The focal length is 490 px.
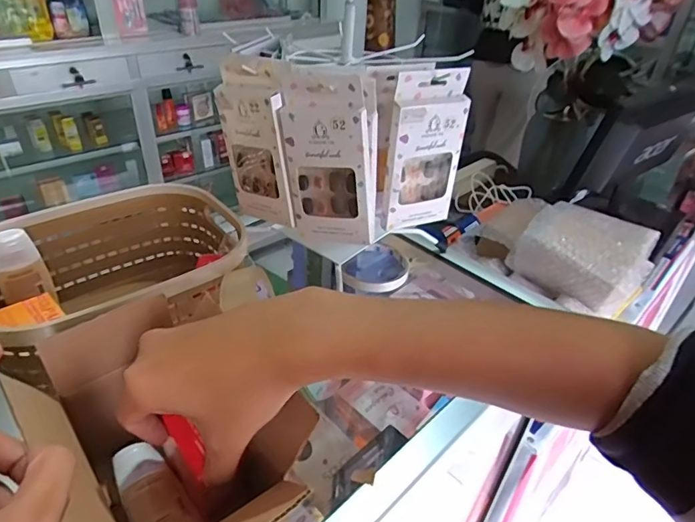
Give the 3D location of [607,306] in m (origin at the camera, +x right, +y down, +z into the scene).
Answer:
(0.366, 0.064, 0.687)

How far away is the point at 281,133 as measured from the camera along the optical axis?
396 millimetres

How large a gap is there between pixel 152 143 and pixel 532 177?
1.254 metres

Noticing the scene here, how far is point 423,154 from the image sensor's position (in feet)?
1.397

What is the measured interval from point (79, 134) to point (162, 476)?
155.3 centimetres

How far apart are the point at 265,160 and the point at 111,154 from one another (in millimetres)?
1531

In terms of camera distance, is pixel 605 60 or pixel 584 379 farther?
pixel 605 60

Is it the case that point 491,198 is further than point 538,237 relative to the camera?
Yes

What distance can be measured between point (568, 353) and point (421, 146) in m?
0.231

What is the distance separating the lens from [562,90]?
1.115 m

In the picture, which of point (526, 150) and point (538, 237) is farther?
point (526, 150)

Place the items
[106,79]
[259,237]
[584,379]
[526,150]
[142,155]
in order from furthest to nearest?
[142,155] > [106,79] > [526,150] > [259,237] > [584,379]

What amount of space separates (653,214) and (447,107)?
35.45 inches

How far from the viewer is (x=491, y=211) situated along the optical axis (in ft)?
3.701

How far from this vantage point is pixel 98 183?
5.539 ft

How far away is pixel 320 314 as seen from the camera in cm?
23.9

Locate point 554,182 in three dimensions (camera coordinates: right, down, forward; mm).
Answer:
(515, -196, 1217)

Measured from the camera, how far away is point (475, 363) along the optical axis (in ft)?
0.801

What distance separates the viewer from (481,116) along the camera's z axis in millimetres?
2588

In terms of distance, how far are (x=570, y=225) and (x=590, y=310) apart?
12.8cm

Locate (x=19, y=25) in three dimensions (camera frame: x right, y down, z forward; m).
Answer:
(-0.998, -0.714, 1.471)

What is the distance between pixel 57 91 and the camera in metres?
1.452

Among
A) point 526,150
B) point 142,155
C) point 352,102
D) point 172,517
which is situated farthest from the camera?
point 142,155
